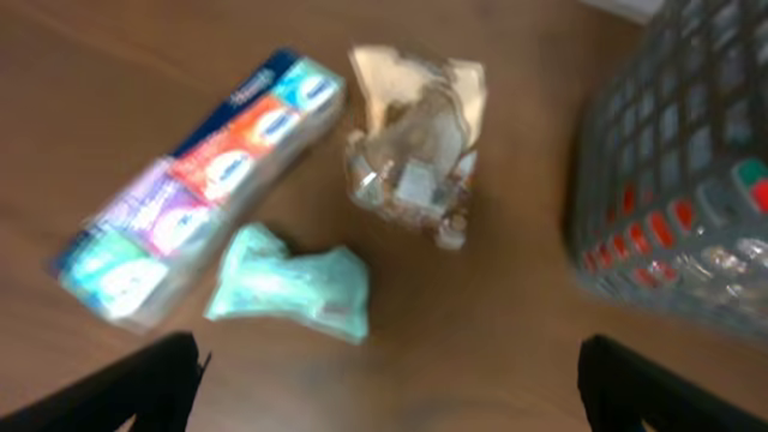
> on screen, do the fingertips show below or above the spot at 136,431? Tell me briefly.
In the picture, the fingertips are above the spot at 136,431.
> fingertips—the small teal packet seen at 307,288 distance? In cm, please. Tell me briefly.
Around 21.3 centimetres to the small teal packet seen at 307,288.
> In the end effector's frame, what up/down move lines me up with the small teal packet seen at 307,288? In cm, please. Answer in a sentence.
The TCP, moving up or down in the gripper's frame to center on the small teal packet seen at 307,288, needs to go 10.9 centimetres down.
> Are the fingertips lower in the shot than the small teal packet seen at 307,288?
Yes.
